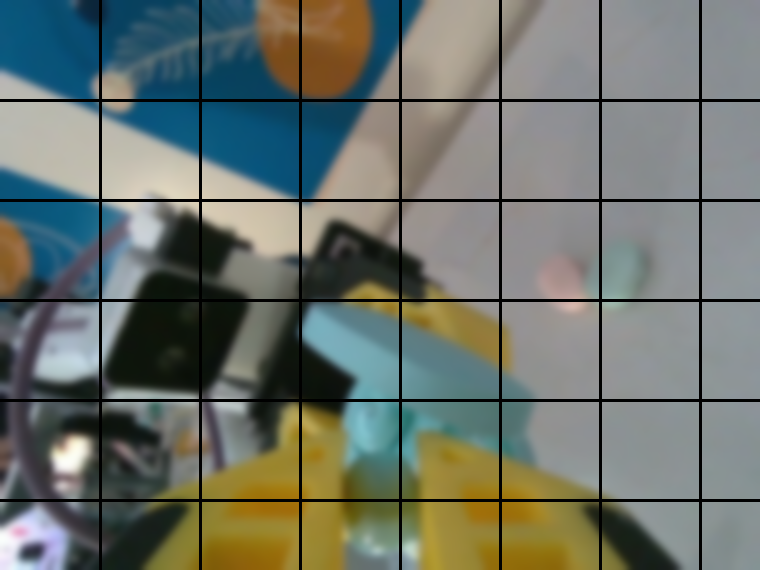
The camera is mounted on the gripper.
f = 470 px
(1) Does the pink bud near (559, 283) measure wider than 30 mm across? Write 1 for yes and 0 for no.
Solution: 1
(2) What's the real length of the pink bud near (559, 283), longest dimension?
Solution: I make the pink bud near (559, 283) about 57 mm.
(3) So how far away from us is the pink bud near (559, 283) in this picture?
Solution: Roughly 439 mm.
